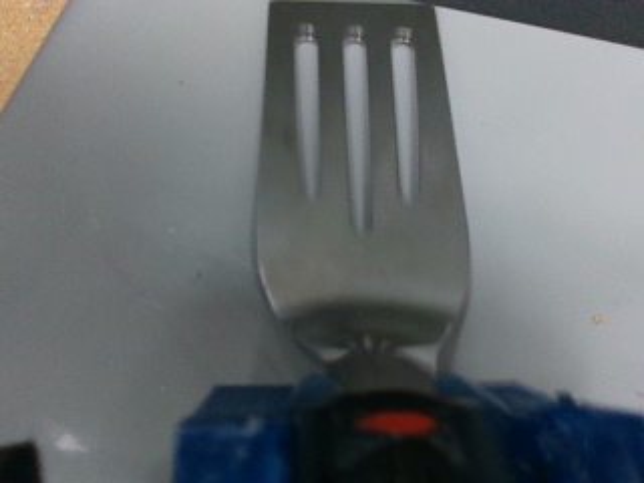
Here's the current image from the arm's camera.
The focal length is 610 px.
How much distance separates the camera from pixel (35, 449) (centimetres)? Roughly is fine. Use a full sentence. Pixel (35, 449) sits 11 centimetres from the camera.
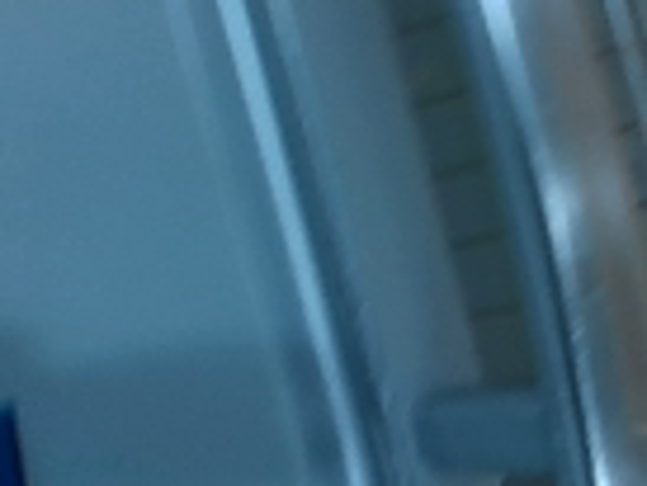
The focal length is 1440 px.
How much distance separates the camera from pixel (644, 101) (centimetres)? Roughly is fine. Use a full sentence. Pixel (644, 101) sits 33 centimetres from the camera.
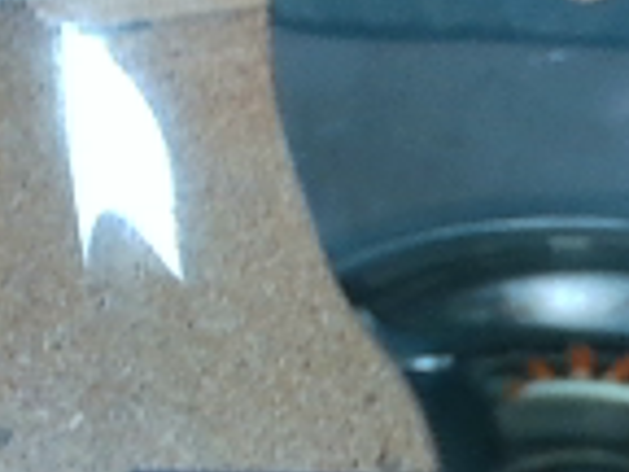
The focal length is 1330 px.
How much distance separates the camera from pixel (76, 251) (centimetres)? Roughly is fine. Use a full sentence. Pixel (76, 251) sits 27 centimetres from the camera.
